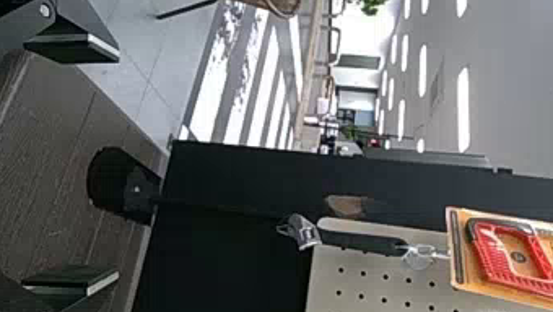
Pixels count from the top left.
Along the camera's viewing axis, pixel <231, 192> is 55cm out.
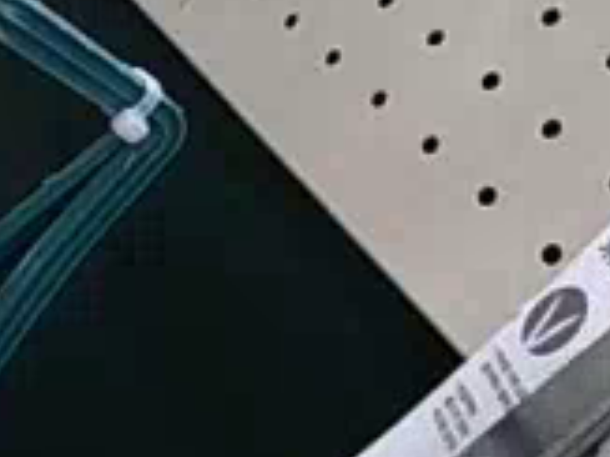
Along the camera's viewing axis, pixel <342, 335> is 28cm out.
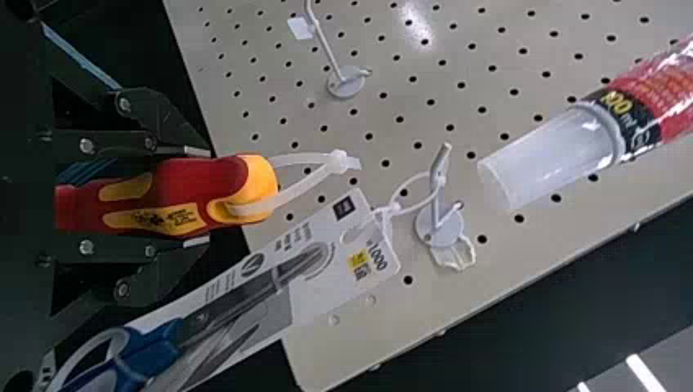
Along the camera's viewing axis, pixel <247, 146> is 32cm out.
